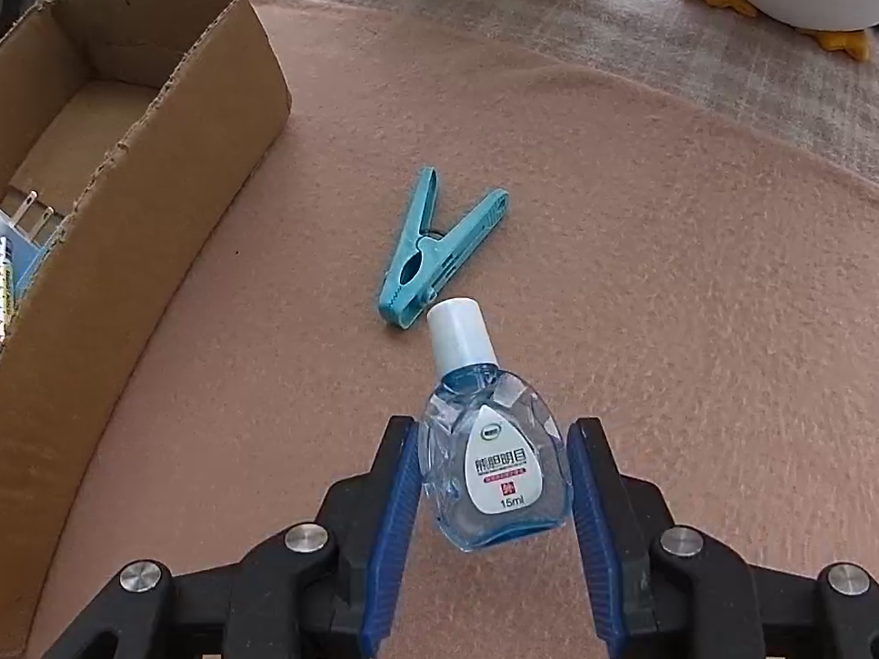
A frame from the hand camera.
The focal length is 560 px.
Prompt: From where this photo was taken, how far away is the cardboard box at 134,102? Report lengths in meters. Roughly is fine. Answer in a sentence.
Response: The cardboard box at 134,102 sits 0.22 meters from the camera.

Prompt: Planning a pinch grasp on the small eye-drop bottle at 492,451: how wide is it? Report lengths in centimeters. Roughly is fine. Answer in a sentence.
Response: From the image, the width of the small eye-drop bottle at 492,451 is estimated at 3 centimeters.

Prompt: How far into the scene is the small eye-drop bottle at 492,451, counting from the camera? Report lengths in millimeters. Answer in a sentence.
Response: The estimated depth of the small eye-drop bottle at 492,451 from the camera is 107 millimeters.

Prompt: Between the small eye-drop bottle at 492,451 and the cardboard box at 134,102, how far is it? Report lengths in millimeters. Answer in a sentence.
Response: The cardboard box at 134,102 and the small eye-drop bottle at 492,451 are 244 millimeters apart.

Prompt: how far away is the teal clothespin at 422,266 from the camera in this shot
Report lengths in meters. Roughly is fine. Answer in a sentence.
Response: From where the picture was taken, the teal clothespin at 422,266 is about 0.17 meters away.

